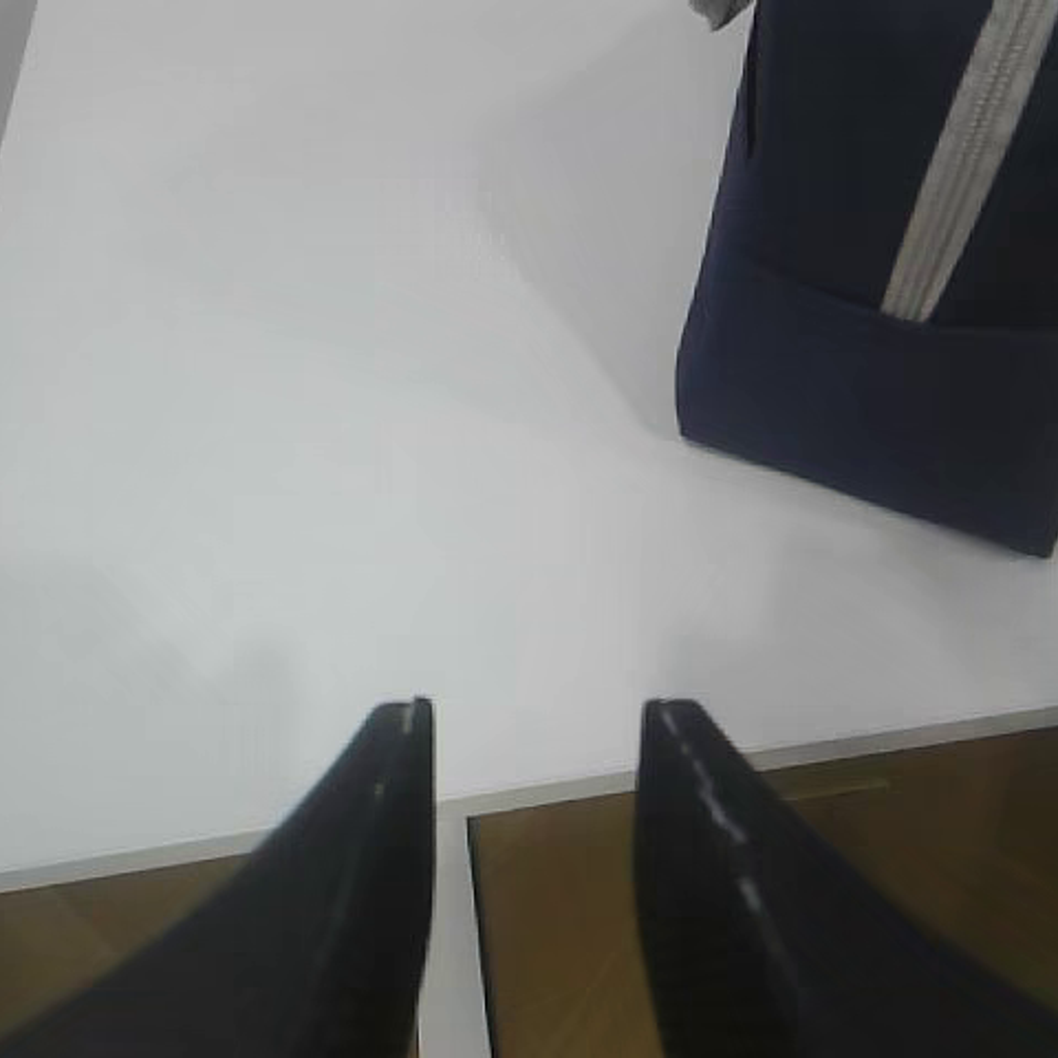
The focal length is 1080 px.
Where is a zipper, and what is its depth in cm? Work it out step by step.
Pixel: (992, 93)
Opposite edges: (938, 143), (999, 167)
Apparent span = sqrt((999 - 938)^2 + (167 - 143)^2) = 66 px
Actual span ≈ 1.6 cm
Distance from the camera = focal length * actual span / apparent span = 1080 * 1.6 / 66 = 26.2 cm
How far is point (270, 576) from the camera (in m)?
0.395
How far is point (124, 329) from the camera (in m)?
0.475
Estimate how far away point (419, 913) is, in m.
0.107
